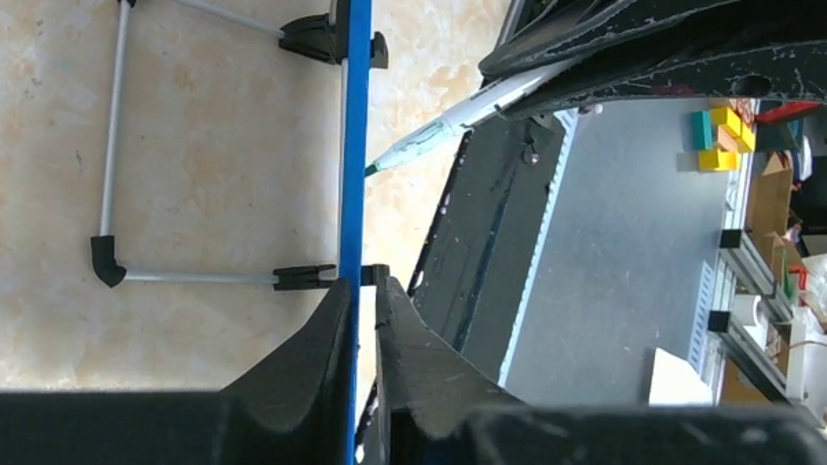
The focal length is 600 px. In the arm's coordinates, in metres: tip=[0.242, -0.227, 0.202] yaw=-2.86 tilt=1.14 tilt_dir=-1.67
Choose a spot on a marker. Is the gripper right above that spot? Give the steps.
Marker: pixel (515, 87)
Where the gripper would land: (126, 291)
Error right in the image ≈ 0.065 m
Error up in the image ≈ 0.069 m
Image right, in the arm's axes = (cos(yaw), sin(yaw)) = (cos(-2.86), sin(-2.86)) = (-0.961, -0.278)
Image up, in the arm's axes = (-sin(yaw), cos(yaw)) = (0.278, -0.961)
Move = error right × image right + error up × image up = 0.065 × (-0.961, -0.278) + 0.069 × (0.278, -0.961) = (-0.043, -0.084) m
New position = tip + move = (0.242, -0.227) + (-0.043, -0.084) = (0.199, -0.311) m
Length of the move = √((-0.043)² + (-0.084)²) = 0.094 m
Lined up (within 0.02 m)? 0.094 ≥ 0.02, so no
